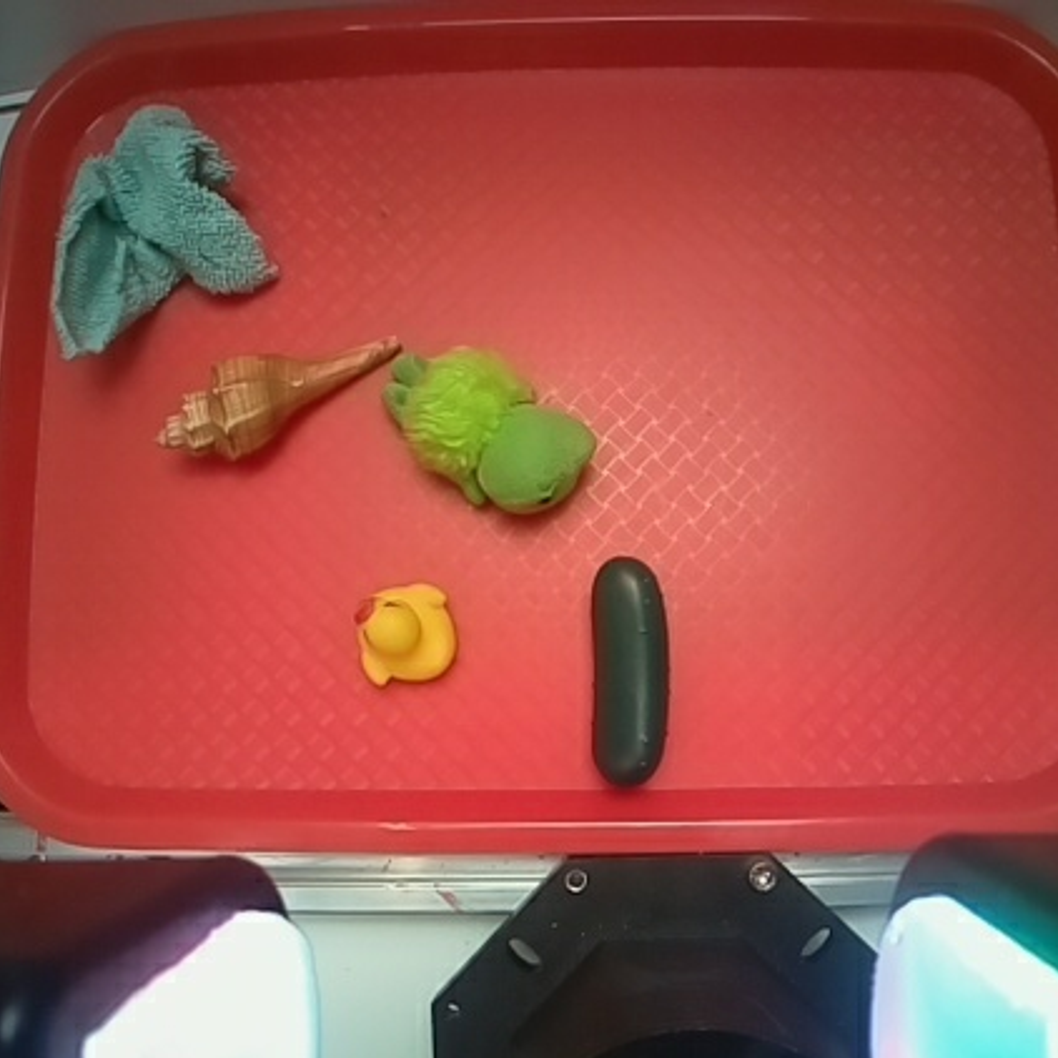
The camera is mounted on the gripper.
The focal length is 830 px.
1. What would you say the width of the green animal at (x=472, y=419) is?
39 millimeters
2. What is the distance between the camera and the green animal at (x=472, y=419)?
259 millimeters
